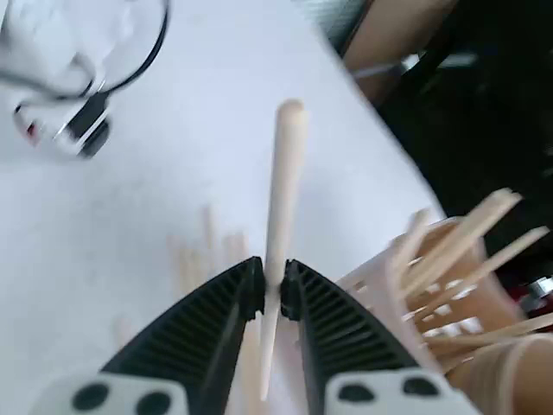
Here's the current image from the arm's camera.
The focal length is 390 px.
Query: How distant is the spot at pixel (141, 245) from the spot at pixel (156, 144) in centimeters? Just the number.
Result: 9.5
Query: What's the camera depth reading for the spot at pixel (384, 239) in centimeters? Just the number.
Result: 40.0
Query: Work out which of the spot at pixel (153, 93) and the spot at pixel (387, 351) is closer to the camera.
Result: spot at pixel (387, 351)
Query: Which is more close to camera, the spot at pixel (111, 73) or the spot at pixel (141, 245)?
Result: spot at pixel (141, 245)
